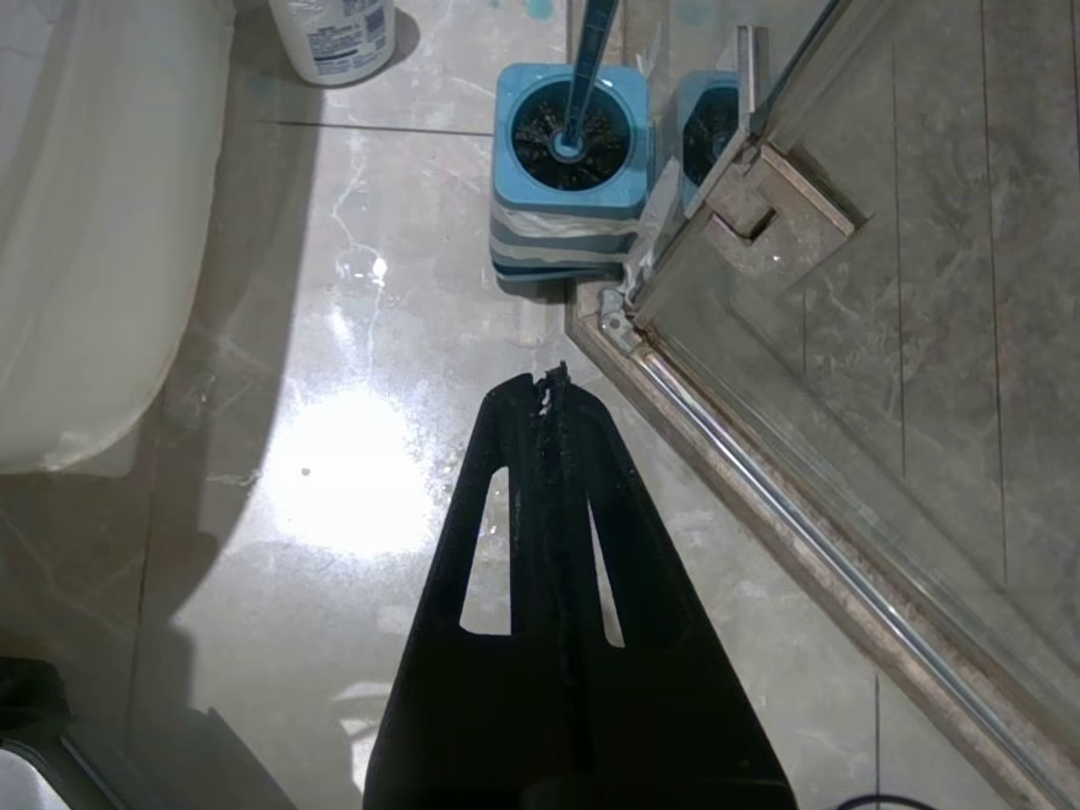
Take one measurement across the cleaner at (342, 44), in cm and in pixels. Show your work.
Physical span ≈ 9.0 cm
Endpoints: (283, 44), (395, 44)
Span in the image = 395 - 283 = 112 px
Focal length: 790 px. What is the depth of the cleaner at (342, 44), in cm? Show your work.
Distance from the camera = focal length × physical span / span in the image = 790 × 9.0 / 112 = 63.5 cm
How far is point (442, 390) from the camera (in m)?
0.630
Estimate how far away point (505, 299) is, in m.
0.638
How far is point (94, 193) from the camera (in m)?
0.460
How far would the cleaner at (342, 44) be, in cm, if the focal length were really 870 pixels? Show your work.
Distance from the camera = focal length × physical span / span in the image = 870 × 9.0 / 112 = 69.9 cm
